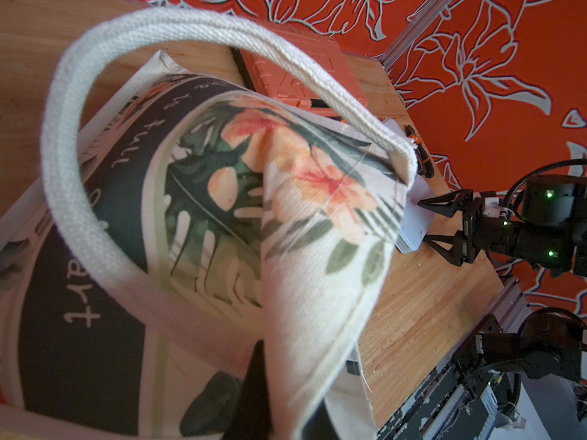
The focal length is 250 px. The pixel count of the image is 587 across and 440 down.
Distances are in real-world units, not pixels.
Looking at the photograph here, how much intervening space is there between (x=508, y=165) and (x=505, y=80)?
204mm

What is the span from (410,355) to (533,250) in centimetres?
25.2

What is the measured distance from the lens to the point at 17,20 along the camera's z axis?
28.4cm

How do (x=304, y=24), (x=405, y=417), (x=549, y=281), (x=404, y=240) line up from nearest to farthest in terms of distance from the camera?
1. (x=405, y=417)
2. (x=404, y=240)
3. (x=304, y=24)
4. (x=549, y=281)

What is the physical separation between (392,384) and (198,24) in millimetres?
466

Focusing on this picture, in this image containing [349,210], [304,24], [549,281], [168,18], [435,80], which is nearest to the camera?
[349,210]

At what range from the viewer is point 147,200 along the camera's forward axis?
11.3 centimetres

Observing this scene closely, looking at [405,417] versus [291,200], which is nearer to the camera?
[291,200]

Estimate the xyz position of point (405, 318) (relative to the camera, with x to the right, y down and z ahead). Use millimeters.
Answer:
(192, 159, 450)

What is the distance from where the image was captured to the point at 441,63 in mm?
757

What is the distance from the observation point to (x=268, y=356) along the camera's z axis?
0.07m

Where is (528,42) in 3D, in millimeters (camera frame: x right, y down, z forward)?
(555, -394, 614)

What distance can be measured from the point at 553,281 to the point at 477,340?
0.34 meters

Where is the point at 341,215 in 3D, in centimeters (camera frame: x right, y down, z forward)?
(1.6, -0.1, 8.4)

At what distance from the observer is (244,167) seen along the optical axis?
11.3cm

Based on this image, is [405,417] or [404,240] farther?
[404,240]

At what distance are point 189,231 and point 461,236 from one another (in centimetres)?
52.3

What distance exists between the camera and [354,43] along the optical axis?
743mm

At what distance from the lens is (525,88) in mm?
637

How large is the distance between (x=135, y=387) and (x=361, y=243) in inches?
4.53

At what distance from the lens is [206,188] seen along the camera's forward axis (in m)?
0.12

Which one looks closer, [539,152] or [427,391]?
[427,391]

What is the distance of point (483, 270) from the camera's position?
25.73 inches
